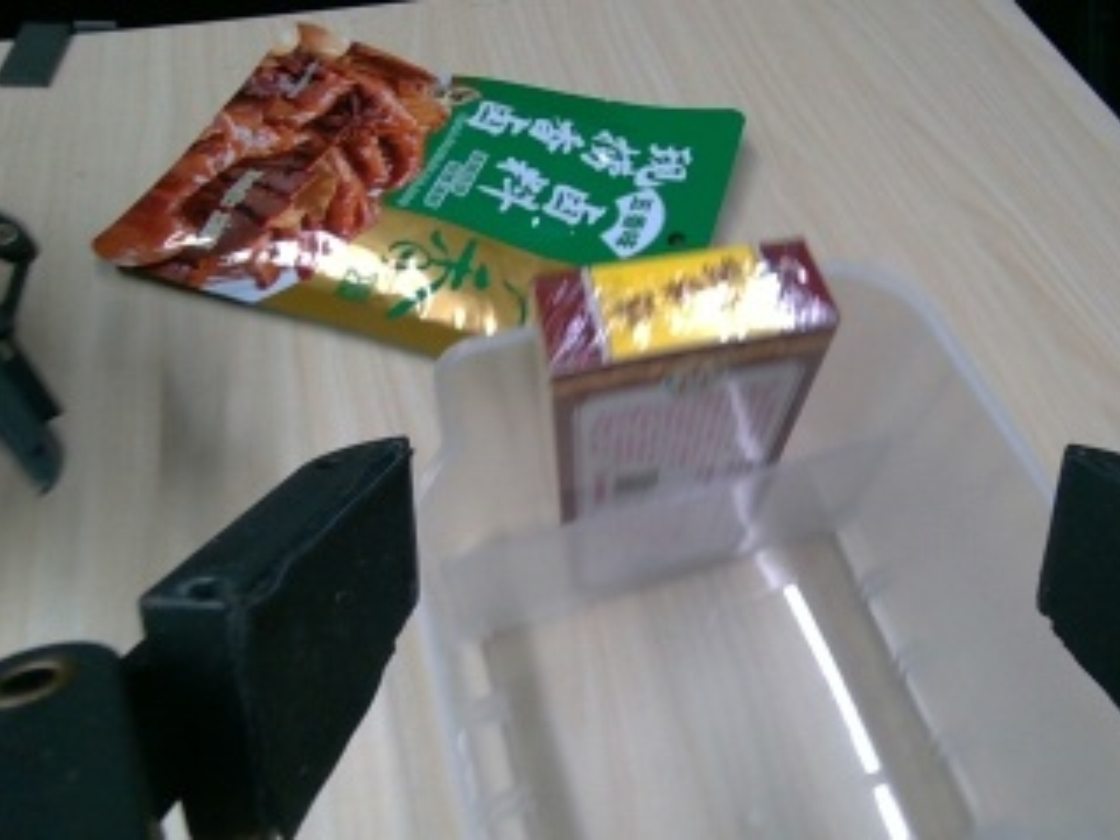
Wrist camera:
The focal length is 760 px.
What's the minimum gripper opening that fits around the box at pixel (687, 379)?
0.059 metres
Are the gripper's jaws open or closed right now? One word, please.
Open
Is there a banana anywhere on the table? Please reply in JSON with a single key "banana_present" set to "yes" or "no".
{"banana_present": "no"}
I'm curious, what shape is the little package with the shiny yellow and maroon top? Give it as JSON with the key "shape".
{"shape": "rectangular box"}
